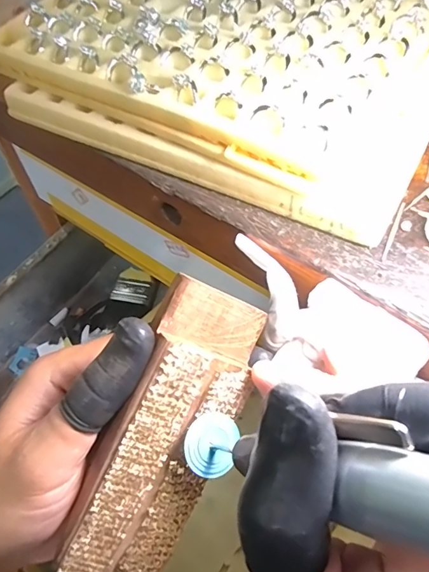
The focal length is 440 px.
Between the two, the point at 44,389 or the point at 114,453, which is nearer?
the point at 114,453

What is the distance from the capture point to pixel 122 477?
17.7 centimetres

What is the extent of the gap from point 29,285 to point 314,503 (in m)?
0.430

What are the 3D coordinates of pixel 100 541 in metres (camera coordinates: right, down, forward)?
(-0.047, 0.105, 0.180)

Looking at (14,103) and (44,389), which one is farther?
(14,103)

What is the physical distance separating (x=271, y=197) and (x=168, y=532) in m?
0.166

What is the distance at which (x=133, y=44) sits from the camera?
0.275m

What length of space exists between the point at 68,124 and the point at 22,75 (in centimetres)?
5.4

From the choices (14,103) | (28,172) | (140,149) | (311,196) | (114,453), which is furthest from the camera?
(28,172)

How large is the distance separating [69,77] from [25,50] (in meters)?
0.049

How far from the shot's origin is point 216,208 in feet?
0.785

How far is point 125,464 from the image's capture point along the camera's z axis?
0.176 m

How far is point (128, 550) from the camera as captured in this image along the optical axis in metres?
0.186

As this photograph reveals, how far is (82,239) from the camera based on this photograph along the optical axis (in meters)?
0.487

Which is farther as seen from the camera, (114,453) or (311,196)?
(311,196)

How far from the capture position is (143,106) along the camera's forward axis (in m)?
0.244

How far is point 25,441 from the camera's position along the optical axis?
0.577ft

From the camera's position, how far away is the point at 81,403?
175 millimetres

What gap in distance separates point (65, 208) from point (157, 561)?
1.108ft

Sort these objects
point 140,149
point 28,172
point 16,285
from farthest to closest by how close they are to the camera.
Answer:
point 16,285, point 28,172, point 140,149

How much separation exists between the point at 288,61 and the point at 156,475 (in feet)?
0.753

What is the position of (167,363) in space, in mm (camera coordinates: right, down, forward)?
(-18, 31, 173)

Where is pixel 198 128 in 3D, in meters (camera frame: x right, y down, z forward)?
(-0.008, -0.084, 0.232)
